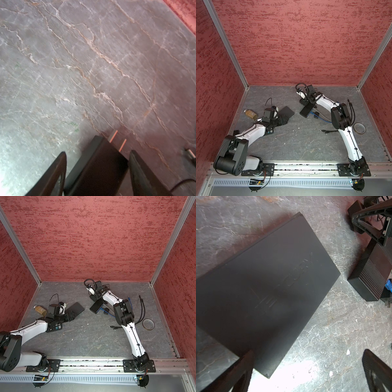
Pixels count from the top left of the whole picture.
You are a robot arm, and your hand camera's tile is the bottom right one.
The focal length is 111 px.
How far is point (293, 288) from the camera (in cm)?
13.2
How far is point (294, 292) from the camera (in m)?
0.13
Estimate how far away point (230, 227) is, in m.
0.13
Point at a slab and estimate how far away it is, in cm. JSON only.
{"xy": [254, 290], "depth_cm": 10.9}
